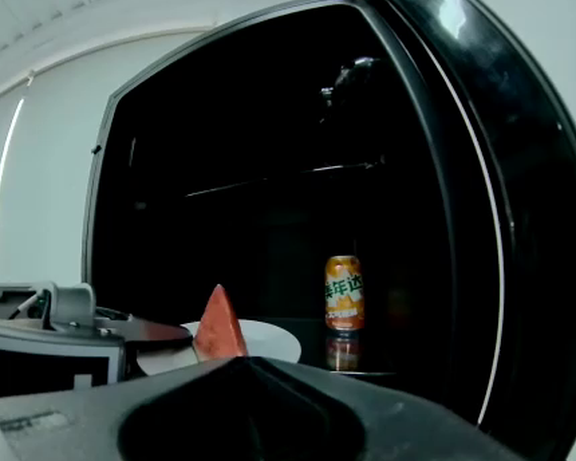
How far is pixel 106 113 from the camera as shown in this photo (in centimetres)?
20.0

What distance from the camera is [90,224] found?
6.48 inches

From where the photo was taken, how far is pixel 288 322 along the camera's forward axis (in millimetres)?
382

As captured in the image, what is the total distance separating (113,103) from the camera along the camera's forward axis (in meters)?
0.201

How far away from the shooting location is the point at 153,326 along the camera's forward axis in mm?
125

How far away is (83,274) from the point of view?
15.6 cm

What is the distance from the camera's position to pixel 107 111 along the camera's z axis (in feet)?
0.656

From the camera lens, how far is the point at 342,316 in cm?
27.7

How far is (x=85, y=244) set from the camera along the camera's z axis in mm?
162
